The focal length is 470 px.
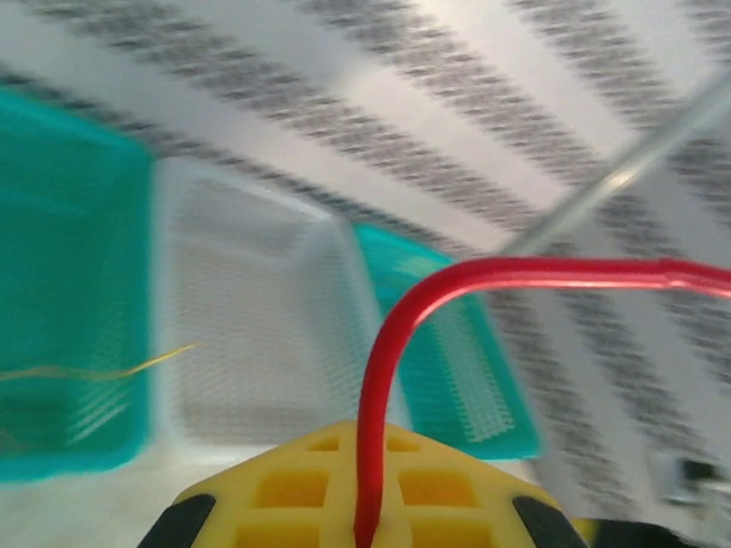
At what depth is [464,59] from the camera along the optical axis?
1.919 ft

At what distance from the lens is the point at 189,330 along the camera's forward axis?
1.702ft

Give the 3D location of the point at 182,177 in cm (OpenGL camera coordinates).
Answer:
(-20.6, 10.8, -52.6)

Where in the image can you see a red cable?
(373, 403)

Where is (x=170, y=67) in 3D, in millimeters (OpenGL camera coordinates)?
(-208, 220, -496)

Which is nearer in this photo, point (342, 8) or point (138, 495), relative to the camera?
point (138, 495)

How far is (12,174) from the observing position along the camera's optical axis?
18.43 inches

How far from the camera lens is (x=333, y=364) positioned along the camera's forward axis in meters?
0.591

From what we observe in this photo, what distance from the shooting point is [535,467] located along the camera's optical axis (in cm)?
85.2

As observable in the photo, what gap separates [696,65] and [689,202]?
20.4 centimetres

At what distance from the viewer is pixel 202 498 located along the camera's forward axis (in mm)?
63

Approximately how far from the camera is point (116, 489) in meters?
0.390

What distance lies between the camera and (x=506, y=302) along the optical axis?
969 millimetres

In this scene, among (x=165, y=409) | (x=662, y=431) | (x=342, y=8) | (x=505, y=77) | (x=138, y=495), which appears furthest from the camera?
(x=662, y=431)

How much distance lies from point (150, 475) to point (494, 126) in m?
0.611

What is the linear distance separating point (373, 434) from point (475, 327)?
2.442 ft

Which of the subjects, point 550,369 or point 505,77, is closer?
point 505,77

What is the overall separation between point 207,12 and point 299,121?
0.164 m
